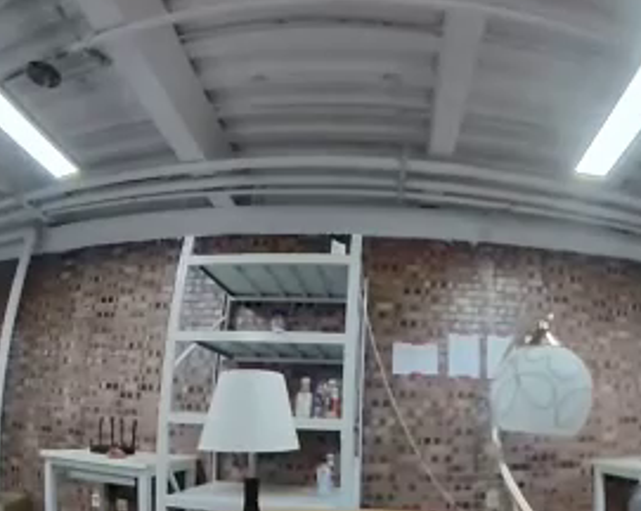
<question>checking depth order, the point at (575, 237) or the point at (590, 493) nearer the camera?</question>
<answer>point at (590, 493)</answer>
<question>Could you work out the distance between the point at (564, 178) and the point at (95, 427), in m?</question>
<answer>3.37</answer>
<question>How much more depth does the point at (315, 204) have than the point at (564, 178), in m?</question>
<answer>0.53</answer>
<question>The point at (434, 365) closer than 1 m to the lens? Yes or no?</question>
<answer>no</answer>
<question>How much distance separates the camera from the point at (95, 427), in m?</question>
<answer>2.05</answer>
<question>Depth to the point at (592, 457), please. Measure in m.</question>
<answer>1.49</answer>
